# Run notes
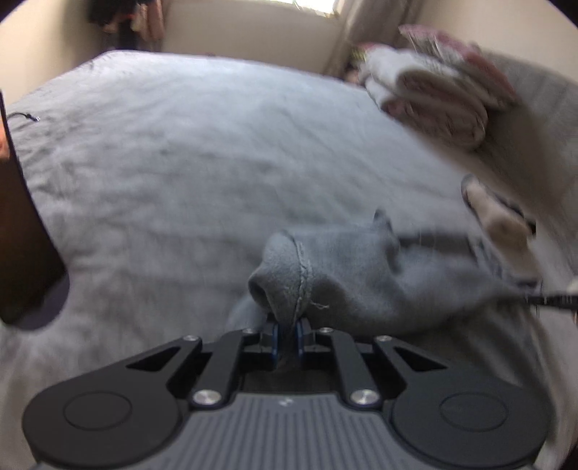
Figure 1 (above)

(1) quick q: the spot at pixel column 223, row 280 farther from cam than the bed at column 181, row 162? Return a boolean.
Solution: False
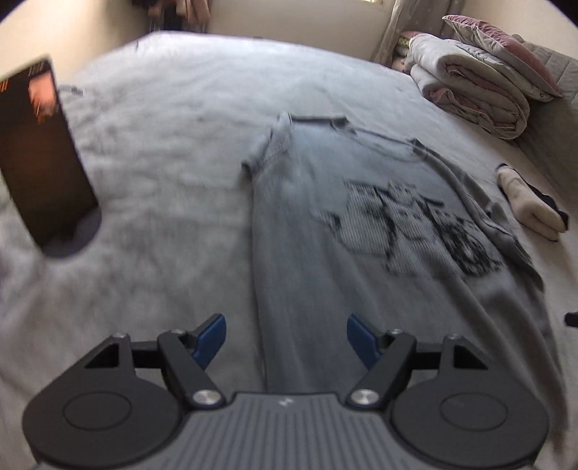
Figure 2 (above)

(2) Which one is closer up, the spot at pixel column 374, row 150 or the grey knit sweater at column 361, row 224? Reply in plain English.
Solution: The grey knit sweater at column 361, row 224 is in front.
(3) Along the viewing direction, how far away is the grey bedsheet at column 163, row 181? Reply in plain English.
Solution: 10.8 inches from the camera.
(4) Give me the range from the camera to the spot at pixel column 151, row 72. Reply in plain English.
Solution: Depth: 21.8 inches.
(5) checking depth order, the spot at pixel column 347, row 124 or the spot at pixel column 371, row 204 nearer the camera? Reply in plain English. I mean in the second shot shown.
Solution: It's the spot at pixel column 371, row 204.
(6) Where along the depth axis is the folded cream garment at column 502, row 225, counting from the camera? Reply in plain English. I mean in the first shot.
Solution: That's 16.6 inches.
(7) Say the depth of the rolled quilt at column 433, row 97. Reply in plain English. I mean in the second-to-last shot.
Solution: The camera is 31.3 inches from the rolled quilt at column 433, row 97.
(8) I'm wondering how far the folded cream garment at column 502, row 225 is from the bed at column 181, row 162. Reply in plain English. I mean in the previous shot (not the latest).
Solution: Around 23.6 inches.
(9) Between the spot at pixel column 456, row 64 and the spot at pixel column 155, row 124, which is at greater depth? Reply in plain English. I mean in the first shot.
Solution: The more distant is the spot at pixel column 456, row 64.
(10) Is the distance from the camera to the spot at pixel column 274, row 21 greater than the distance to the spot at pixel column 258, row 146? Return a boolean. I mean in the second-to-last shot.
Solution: True
